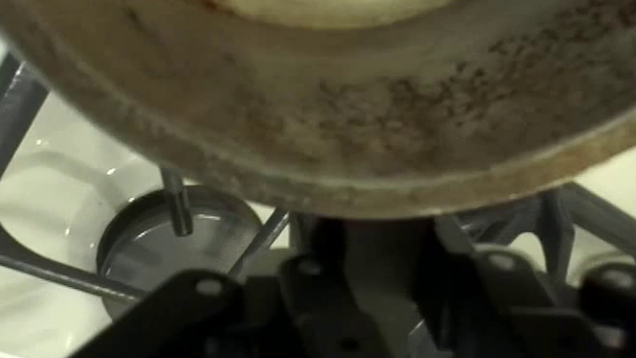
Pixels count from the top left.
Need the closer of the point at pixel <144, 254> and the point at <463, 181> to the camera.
the point at <463, 181>
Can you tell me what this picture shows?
A robot gripper is close to the stained underside or side of a round pan-like object, above a white stovetop with dark grates.
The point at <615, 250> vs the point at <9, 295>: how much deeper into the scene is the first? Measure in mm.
approximately 88 millimeters
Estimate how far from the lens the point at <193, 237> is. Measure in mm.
approximately 302 millimeters
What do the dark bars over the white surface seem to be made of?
Metal, probably cast iron
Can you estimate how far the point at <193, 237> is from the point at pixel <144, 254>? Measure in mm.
approximately 23 millimeters
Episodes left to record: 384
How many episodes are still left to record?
384 episodes
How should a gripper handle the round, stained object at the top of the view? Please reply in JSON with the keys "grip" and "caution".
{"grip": "Hold it firmly by the rim or a handle if there is one, and keep it level while moving it", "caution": "It may be hot or hold something, so move slowly and avoid knocking the grates"}
